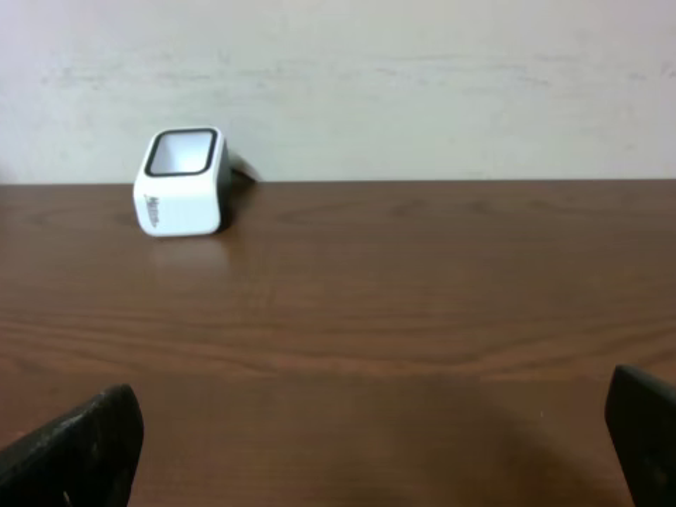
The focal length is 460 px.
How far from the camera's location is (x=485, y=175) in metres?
0.572

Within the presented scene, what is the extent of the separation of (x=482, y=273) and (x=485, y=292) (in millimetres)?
27

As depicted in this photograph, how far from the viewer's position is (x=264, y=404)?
0.303m

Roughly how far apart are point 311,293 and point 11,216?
0.418 m

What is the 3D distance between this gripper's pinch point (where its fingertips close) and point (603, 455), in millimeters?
230

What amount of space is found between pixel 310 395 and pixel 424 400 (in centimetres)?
7.6

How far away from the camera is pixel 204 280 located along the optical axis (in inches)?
16.99

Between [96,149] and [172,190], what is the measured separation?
0.226 m

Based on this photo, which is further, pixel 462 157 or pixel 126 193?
pixel 126 193

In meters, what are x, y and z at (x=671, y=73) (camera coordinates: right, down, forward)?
(0.370, -0.199, 0.481)

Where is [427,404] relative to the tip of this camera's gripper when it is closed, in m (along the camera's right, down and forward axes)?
(0.053, 0.063, 0.197)

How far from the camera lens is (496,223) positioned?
48.6 cm

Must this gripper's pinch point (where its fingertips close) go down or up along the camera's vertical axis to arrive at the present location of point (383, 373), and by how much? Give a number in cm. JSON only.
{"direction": "down", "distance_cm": 4.9}

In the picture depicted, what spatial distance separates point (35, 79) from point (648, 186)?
769 millimetres

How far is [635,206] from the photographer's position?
49.8 cm

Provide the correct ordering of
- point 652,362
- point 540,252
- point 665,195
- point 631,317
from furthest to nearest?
point 665,195, point 540,252, point 631,317, point 652,362

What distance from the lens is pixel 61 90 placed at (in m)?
0.582

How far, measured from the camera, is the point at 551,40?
0.479 metres

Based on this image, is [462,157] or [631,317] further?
[462,157]

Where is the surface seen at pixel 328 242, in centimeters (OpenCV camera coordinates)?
(-0.8, -1.1, 47.4)

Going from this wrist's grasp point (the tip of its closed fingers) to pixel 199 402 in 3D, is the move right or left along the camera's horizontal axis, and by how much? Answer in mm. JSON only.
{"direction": "left", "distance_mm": 97}

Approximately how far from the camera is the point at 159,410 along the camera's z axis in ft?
1.005

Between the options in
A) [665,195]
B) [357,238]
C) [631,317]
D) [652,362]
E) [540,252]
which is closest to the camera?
[652,362]

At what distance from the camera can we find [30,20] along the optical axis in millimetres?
542

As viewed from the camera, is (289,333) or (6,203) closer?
(289,333)

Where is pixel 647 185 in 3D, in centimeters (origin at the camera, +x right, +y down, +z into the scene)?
(38.5, -8.5, 54.3)

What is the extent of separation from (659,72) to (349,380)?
48.2cm
